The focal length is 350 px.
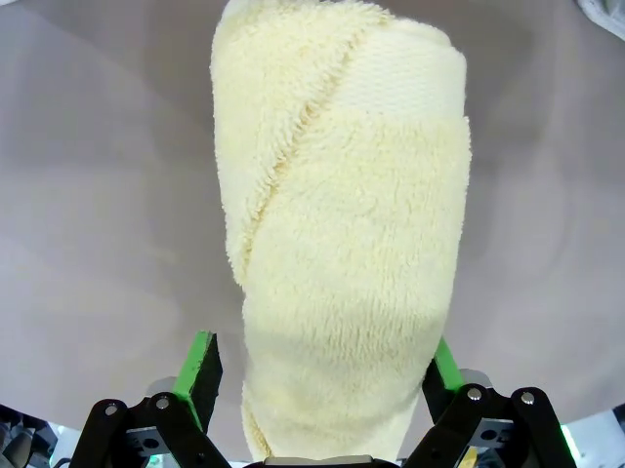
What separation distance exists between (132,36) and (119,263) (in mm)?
112

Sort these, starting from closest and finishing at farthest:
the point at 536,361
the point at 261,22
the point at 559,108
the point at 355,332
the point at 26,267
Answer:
the point at 261,22 < the point at 355,332 < the point at 559,108 < the point at 26,267 < the point at 536,361

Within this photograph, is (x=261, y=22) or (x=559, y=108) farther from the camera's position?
(x=559, y=108)

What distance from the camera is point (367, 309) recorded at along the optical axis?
0.304ft

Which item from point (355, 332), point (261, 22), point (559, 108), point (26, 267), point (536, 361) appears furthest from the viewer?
point (536, 361)

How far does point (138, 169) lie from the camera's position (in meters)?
0.148

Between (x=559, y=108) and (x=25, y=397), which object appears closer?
(x=559, y=108)

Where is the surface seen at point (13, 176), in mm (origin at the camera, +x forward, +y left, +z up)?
(144, 165, 35)

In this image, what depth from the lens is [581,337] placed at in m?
0.200

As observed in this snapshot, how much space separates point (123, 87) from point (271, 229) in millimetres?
108

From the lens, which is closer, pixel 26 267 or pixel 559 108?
pixel 559 108

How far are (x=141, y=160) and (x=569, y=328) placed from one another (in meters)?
0.279

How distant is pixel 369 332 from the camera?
0.095 metres

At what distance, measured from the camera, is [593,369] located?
216 millimetres

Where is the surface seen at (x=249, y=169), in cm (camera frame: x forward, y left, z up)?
(8.7, 1.6, 1.8)

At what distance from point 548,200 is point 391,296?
13.1 centimetres

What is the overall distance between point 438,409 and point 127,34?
7.65 inches

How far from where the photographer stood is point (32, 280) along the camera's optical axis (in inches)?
6.57

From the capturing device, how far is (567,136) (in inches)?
5.78

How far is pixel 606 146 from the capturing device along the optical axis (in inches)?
5.84

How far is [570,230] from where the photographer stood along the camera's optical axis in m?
0.167

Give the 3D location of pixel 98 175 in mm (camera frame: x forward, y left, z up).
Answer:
(147, 103, 31)
